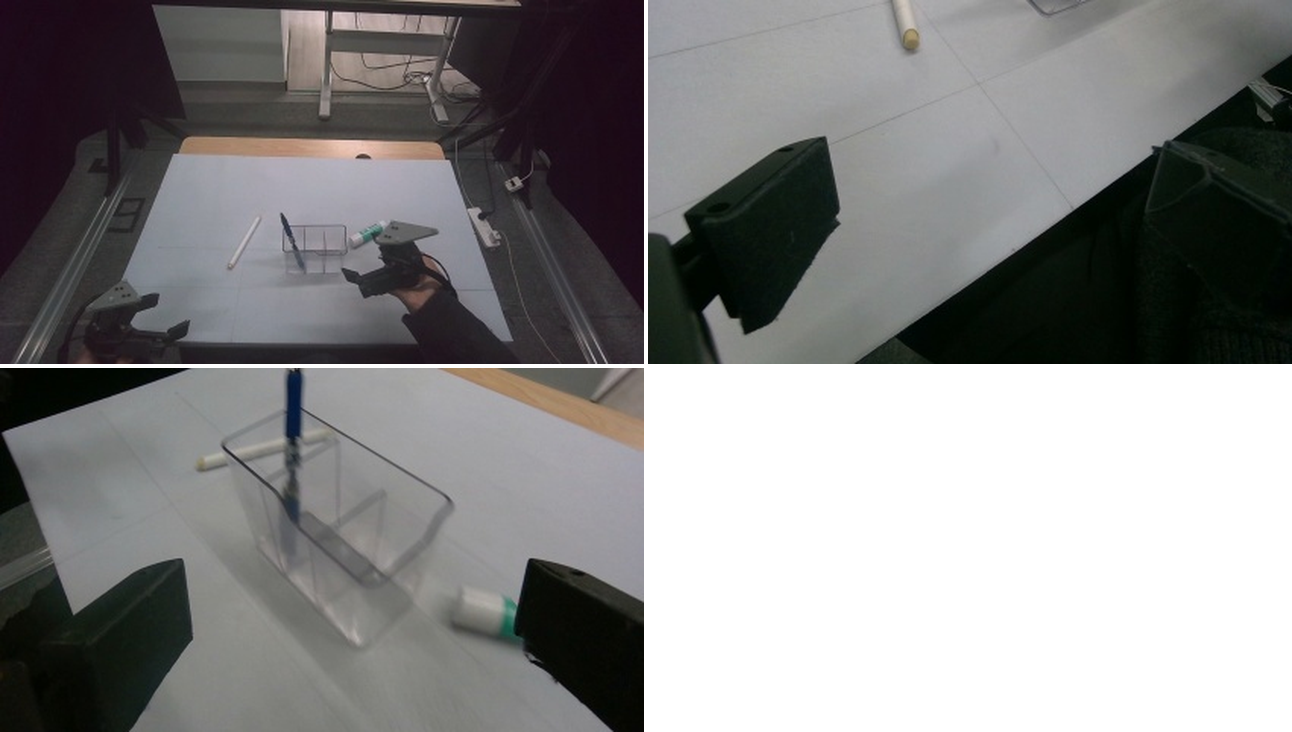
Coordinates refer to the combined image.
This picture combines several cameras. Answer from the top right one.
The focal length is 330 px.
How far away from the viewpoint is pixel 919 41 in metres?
0.223

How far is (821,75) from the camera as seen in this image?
0.669 feet

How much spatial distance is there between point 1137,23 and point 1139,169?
155 millimetres

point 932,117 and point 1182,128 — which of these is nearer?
point 932,117

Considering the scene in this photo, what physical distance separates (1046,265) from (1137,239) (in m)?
0.083

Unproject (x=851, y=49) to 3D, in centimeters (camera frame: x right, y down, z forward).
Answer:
(-7.8, -8.8, 21.7)

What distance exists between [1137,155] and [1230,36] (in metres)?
0.217

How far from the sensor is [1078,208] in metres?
0.211

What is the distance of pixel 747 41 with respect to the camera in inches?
7.91

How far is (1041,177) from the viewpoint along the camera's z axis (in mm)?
212

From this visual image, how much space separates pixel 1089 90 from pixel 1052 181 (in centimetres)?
9.1

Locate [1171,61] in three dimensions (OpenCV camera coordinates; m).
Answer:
(0.181, -0.109, 0.295)

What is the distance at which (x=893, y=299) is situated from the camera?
0.531 feet

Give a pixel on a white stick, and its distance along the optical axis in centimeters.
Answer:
(905, 23), 22.4 centimeters

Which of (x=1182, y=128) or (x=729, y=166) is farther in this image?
(x=1182, y=128)

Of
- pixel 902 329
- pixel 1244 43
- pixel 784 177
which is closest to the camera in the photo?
pixel 784 177

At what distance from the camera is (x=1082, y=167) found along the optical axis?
0.223 m

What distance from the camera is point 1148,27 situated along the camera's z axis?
307mm
